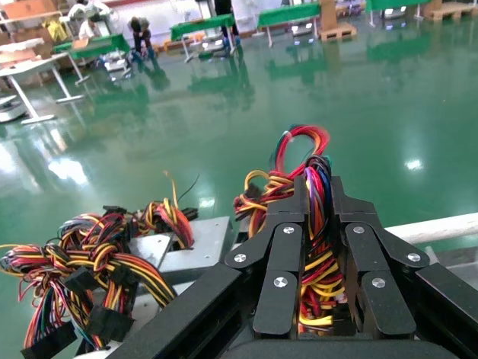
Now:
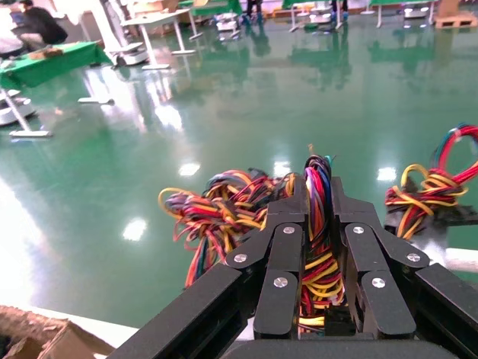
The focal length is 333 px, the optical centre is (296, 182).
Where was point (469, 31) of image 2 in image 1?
[351, 40]
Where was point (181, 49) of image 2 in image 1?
[67, 96]
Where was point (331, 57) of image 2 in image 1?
[232, 81]
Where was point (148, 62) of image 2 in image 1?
[27, 115]
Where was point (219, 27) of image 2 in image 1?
[108, 67]
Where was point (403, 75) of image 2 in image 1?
[304, 88]
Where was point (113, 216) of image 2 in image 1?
[12, 296]
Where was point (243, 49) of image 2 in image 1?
[140, 86]
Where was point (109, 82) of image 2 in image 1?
out of view
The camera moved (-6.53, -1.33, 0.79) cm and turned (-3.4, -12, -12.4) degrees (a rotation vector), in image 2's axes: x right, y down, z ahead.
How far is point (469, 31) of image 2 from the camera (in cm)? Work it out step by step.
In image 1: (351, 40)
Lens distortion: small
Corrected for the turn = (351, 40) rotated by (3.4, 12, 12.4) degrees = (464, 30)
Parallax in x = 464 - 469 = -5 px, too small to triangulate
Depth ≈ 479.1 cm
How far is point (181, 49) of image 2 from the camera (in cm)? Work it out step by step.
In image 1: (67, 96)
Lens distortion: small
Corrected for the turn = (67, 96) rotated by (3.4, 12, 12.4) degrees = (177, 48)
Parallax in x = 177 - 181 = -4 px, too small to triangulate
Depth ≈ 516.3 cm
